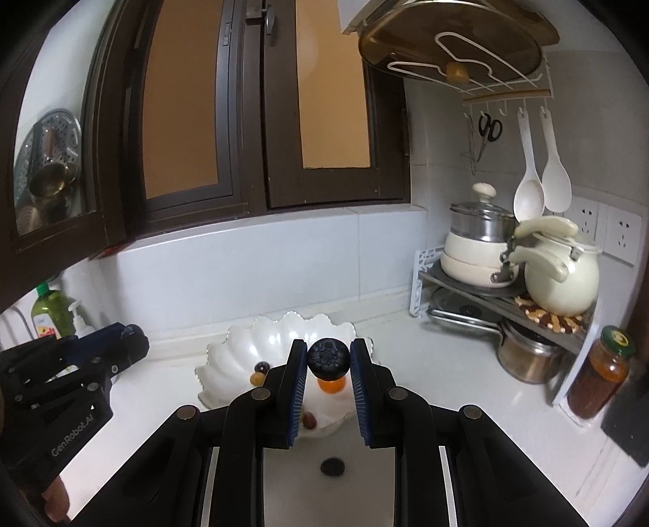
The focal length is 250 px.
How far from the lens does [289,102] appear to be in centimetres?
42.9

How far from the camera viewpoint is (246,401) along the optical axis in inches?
2.77

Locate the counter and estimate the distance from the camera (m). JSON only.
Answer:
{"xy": [446, 389], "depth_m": 0.357}

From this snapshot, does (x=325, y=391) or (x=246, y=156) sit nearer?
(x=325, y=391)

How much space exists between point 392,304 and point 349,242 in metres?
0.196

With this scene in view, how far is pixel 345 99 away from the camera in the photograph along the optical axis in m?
0.480

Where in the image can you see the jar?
(600,373)

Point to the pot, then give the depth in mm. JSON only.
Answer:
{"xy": [527, 361], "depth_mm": 312}

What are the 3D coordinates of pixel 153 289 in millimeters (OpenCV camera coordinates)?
(-349, 21, 410)

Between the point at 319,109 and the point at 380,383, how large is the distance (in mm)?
568

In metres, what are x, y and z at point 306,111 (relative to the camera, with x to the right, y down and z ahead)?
(-0.047, -0.368, 0.459)

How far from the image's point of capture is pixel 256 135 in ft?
1.435

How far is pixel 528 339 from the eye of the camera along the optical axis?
302mm

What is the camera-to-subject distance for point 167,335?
448 mm

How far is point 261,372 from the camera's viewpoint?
389mm

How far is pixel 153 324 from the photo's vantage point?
1.413 feet

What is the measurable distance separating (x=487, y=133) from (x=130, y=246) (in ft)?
2.485

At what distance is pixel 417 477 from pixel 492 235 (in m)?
0.451

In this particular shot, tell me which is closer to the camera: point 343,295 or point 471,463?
point 471,463

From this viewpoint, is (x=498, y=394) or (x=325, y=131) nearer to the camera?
(x=498, y=394)
